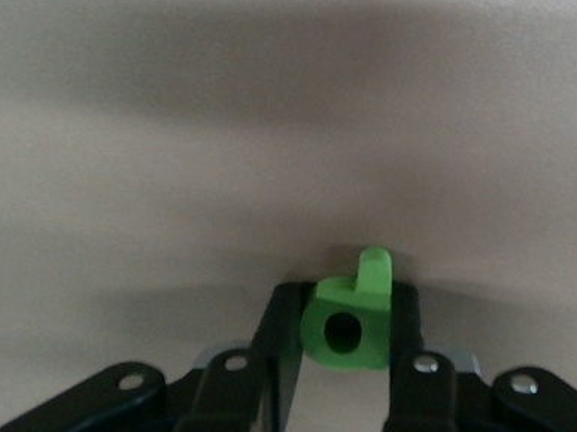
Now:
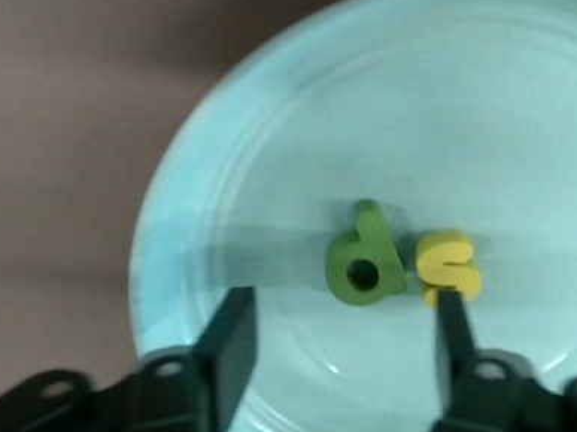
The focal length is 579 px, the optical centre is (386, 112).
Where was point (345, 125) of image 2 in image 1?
out of view
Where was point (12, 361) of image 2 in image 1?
out of view
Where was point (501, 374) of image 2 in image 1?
on the gripper
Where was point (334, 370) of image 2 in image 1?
out of view
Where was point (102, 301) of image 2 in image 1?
out of view
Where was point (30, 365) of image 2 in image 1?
out of view
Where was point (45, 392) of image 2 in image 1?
on the gripper
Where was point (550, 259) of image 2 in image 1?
out of view
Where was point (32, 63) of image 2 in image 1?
out of view
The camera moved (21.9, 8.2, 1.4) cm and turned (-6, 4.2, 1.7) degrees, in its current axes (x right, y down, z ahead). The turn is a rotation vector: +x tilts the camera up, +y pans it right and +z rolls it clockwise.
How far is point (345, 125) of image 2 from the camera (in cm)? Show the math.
Same point in image 1: out of view, so can't triangulate
Estimated depth ≈ 17.3 cm
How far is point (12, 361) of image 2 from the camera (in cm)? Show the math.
Same point in image 1: out of view, so can't triangulate
Estimated depth ≈ 19.5 cm
